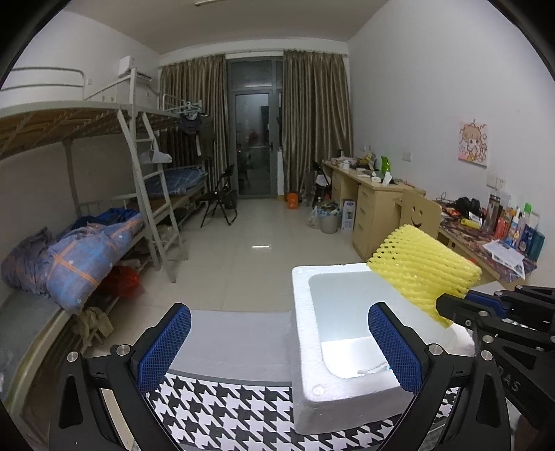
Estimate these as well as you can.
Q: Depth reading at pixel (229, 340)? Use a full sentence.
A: The photo places pixel (229, 340) at a depth of 0.34 meters.
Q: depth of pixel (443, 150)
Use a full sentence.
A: Pixel (443, 150) has a depth from the camera of 1.24 meters.
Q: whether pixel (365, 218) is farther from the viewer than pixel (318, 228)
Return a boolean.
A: False
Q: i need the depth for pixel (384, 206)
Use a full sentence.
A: From where the picture was taken, pixel (384, 206) is about 1.61 meters away.
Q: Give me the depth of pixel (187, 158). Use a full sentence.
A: Pixel (187, 158) is at a depth of 3.27 meters.
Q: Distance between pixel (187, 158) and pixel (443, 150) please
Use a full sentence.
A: The Euclidean distance from pixel (187, 158) to pixel (443, 150) measures 3.64 meters.
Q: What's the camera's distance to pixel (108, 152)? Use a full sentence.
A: Pixel (108, 152) is at a depth of 1.88 meters.
